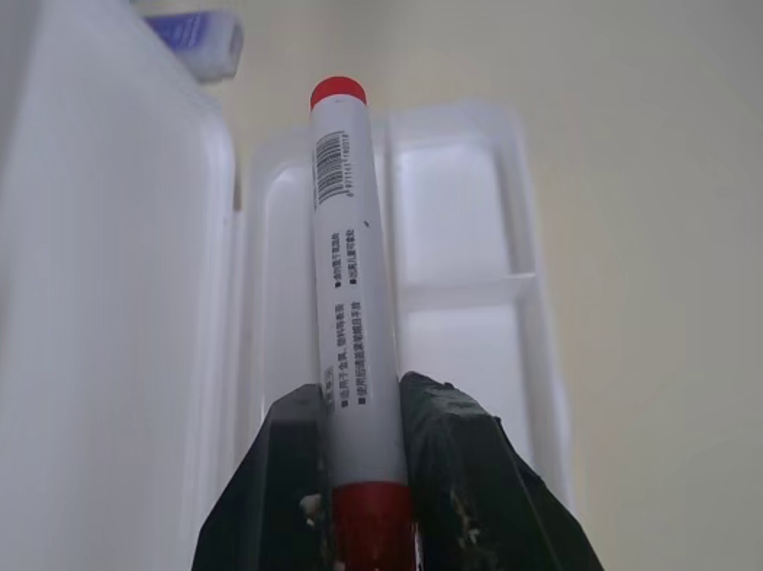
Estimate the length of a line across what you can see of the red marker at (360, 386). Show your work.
Physical span ~ 1.2 cm
Opposite edges: (323, 390), (397, 384)
Apparent span = sqrt((397 - 323)**2 + (390 - 384)**2) = 74 px
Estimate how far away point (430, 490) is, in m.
0.077
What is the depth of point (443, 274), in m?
0.180
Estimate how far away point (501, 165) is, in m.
0.188
